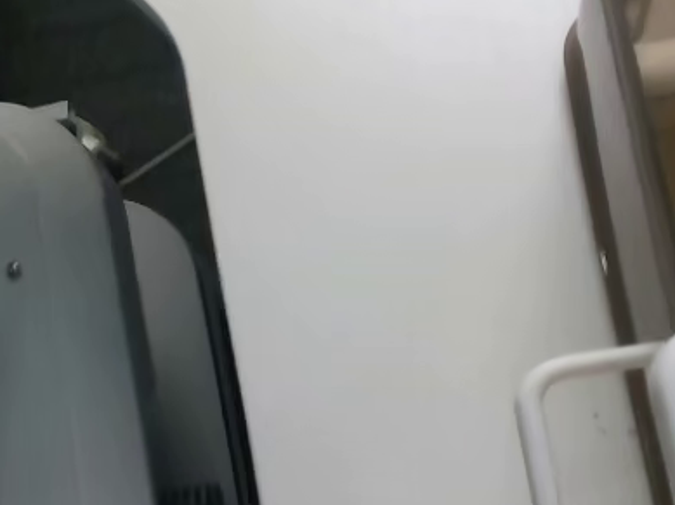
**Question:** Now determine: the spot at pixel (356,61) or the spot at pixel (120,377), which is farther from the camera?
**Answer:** The spot at pixel (120,377)

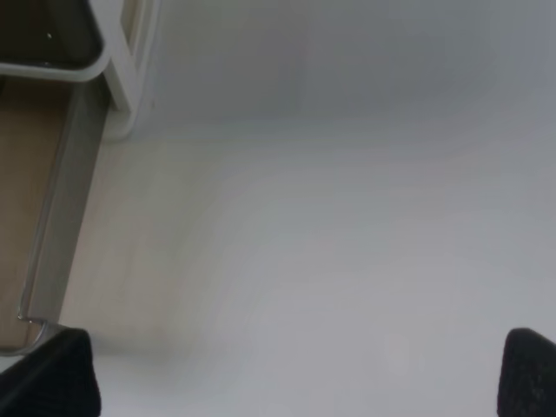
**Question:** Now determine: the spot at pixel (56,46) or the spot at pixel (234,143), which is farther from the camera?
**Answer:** The spot at pixel (234,143)

